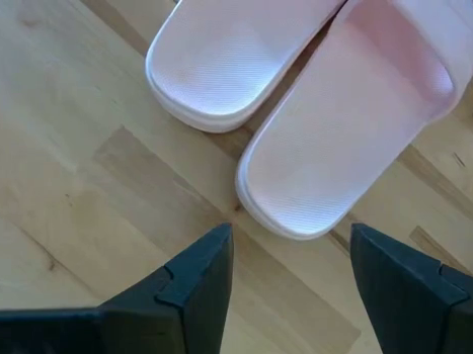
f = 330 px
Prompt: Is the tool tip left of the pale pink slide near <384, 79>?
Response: Yes.

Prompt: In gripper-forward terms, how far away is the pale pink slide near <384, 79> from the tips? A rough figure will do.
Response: 13 centimetres.

